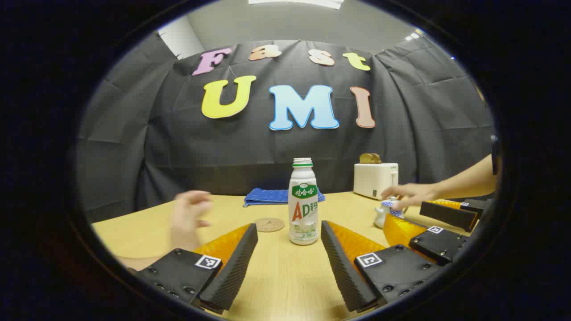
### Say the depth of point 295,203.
Depth: 10.8 inches.

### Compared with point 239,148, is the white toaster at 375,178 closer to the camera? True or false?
true

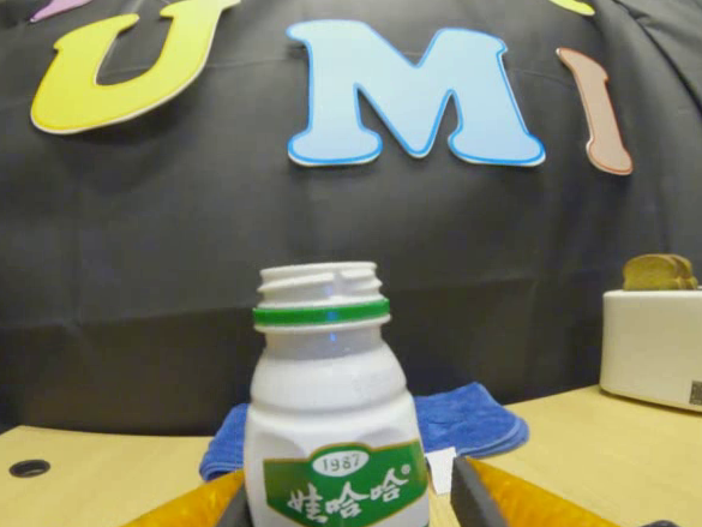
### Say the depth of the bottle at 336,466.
Depth: 3.3 inches.

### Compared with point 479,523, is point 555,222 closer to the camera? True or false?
false

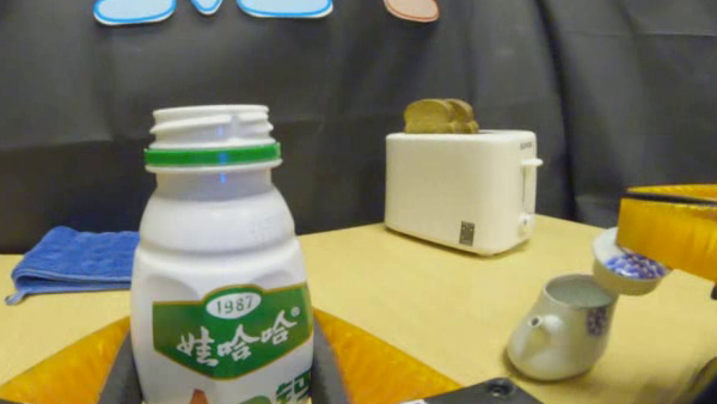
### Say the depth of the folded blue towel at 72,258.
Depth: 15.2 inches.

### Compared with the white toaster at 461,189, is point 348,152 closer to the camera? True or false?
false

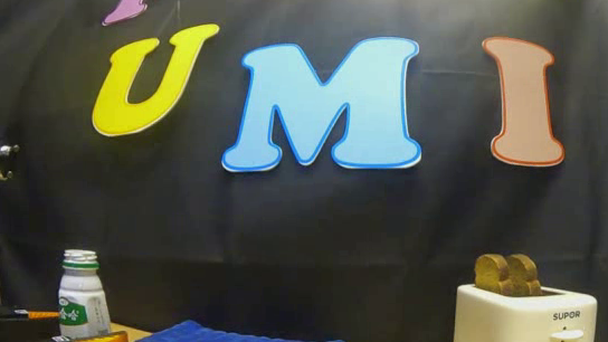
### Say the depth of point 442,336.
Depth: 19.8 inches.

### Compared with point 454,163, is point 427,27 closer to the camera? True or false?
false

